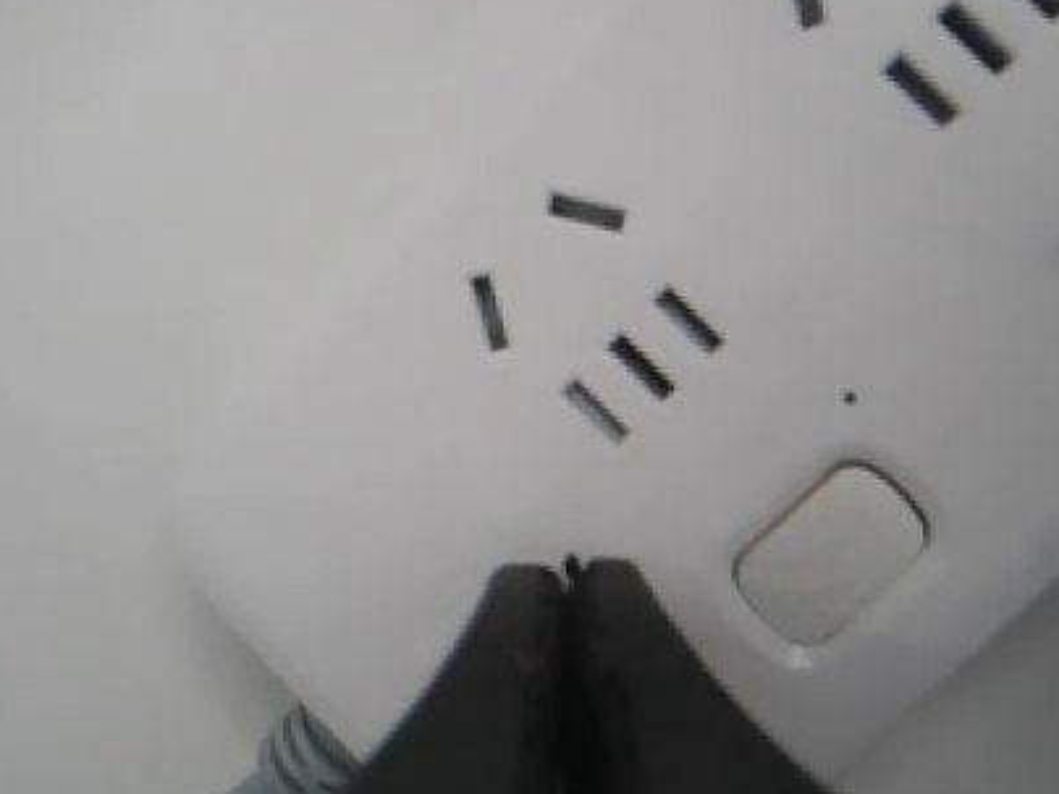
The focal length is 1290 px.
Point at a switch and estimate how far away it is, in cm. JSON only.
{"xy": [855, 533], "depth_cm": 11.6}
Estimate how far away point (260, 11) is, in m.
0.145
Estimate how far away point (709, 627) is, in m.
0.119
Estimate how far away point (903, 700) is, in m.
0.118
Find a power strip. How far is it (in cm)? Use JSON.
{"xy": [798, 237], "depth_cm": 11.4}
